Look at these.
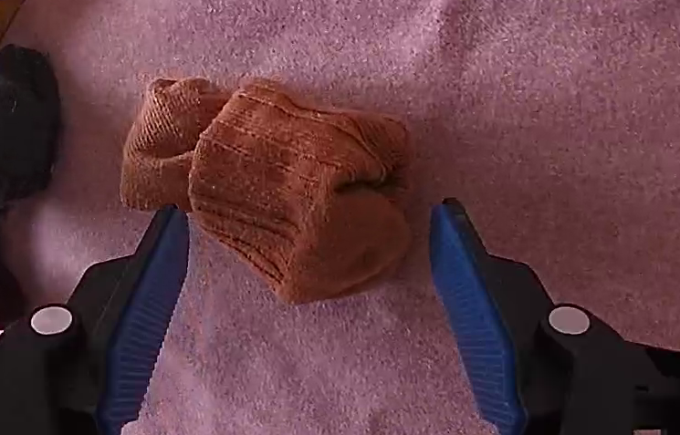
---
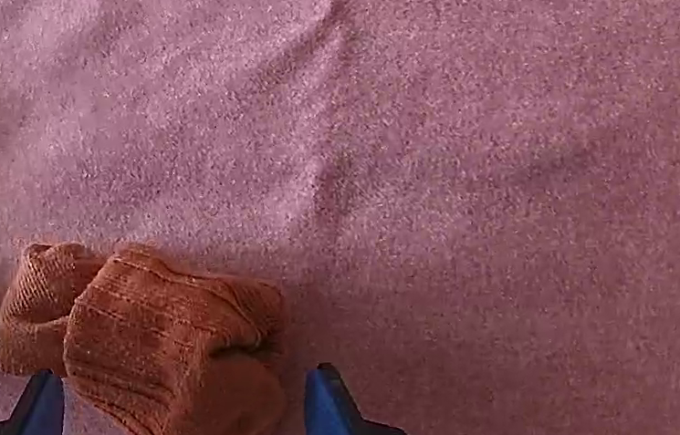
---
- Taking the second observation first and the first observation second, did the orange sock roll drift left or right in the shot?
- Right
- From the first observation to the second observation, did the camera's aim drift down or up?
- Up
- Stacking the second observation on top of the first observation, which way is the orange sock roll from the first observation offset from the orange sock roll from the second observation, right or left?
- Right
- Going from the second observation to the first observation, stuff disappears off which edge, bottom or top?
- Top
